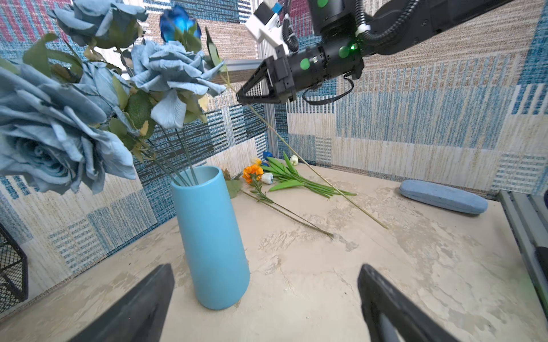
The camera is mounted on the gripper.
- If a laser dot intended for the thin stem near (318, 175) fell on the blue vase near (206, 217), would the dot be off to the left or right of where it should be?
= left
- Is the thin stem near (318, 175)'s center x pixel coordinate less than the blue vase near (206, 217)'s?
= no
- Panning which way, left or right, would carry the blue case near (442, 196) out of view before it ever reaches the centre?
= left
